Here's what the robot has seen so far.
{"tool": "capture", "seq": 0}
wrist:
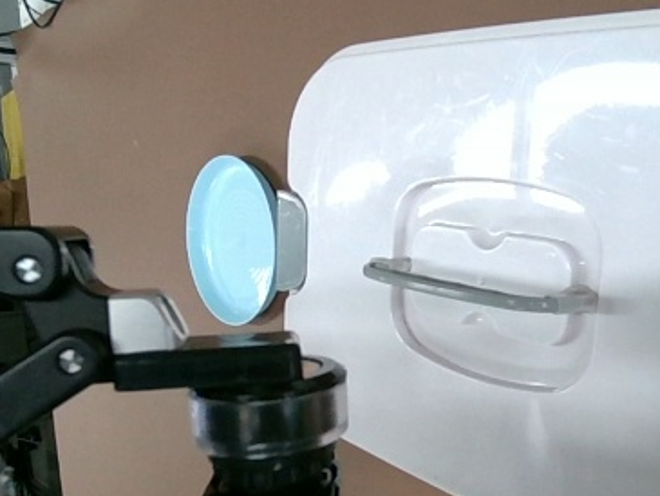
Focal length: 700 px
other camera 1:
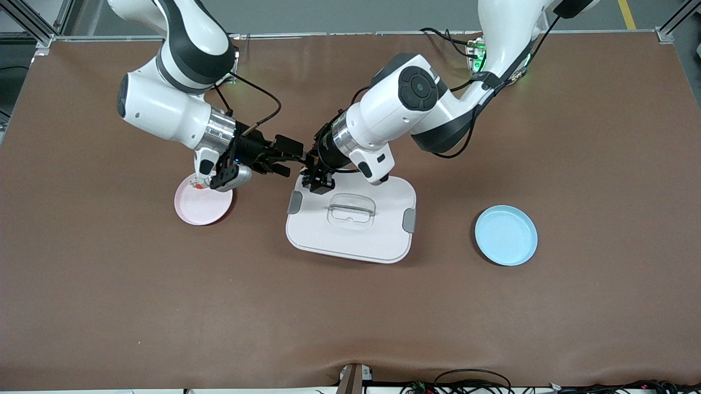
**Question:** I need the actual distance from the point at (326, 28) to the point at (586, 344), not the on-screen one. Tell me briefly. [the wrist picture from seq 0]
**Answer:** Roughly 44.5 cm in a straight line.

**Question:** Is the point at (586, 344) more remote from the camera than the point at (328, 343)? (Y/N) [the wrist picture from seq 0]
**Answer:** N

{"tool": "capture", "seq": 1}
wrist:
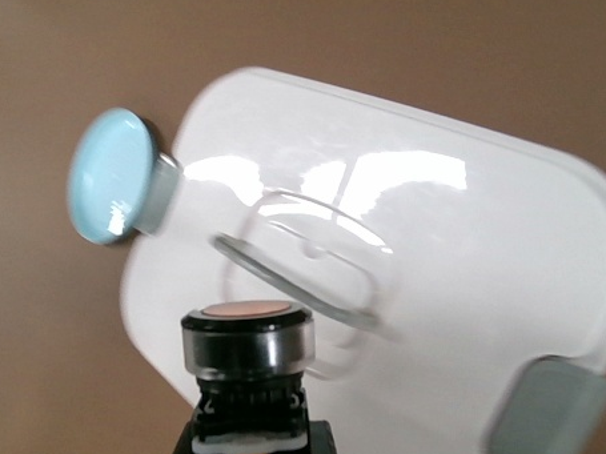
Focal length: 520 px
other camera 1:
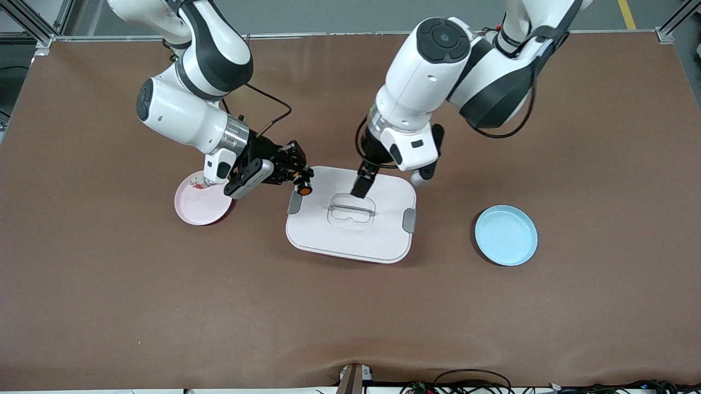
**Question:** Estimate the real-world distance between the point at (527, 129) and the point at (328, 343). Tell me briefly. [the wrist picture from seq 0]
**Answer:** Roughly 18.7 cm.

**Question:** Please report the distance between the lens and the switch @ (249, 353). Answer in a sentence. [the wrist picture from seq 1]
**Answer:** The switch @ (249, 353) sits about 12.1 cm away.

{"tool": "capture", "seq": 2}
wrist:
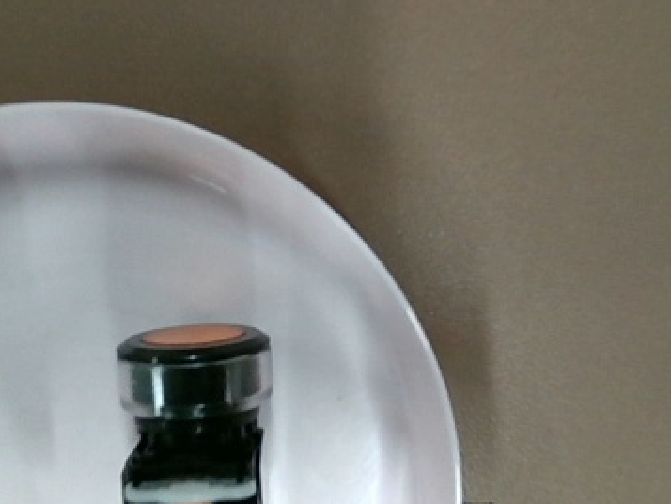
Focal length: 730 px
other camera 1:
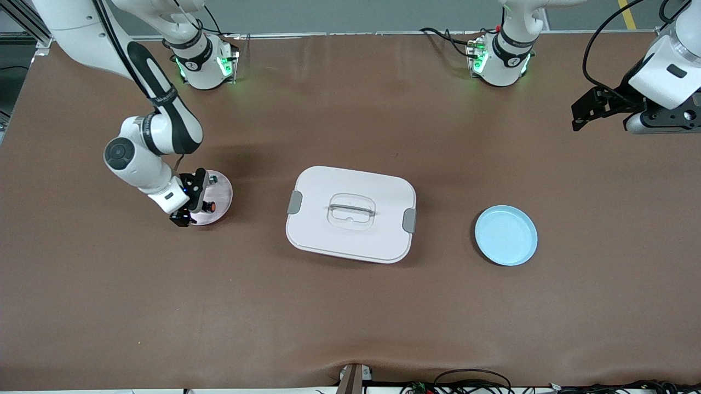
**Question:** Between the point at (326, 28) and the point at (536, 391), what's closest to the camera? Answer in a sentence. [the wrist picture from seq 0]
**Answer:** It's the point at (536, 391).

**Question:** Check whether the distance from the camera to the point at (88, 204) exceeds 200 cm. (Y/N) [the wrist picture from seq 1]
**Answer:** N

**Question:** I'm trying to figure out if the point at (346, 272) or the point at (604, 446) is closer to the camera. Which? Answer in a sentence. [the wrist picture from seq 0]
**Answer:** The point at (604, 446) is nearer the lens.

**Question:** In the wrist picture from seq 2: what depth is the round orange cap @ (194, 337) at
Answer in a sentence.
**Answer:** The camera is 16.4 cm from the round orange cap @ (194, 337).

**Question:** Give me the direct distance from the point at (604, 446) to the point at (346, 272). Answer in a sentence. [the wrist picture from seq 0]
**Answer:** They're about 17.8 cm apart.

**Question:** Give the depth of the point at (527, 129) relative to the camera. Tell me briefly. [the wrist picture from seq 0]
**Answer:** 30.9 cm or so.

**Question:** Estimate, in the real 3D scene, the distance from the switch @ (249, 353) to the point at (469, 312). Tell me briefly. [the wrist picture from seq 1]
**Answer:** Roughly 16.3 cm in a straight line.

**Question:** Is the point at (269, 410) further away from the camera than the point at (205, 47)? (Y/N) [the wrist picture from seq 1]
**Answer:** N

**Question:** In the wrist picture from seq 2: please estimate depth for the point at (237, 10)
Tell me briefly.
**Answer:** Maybe 18.2 cm.

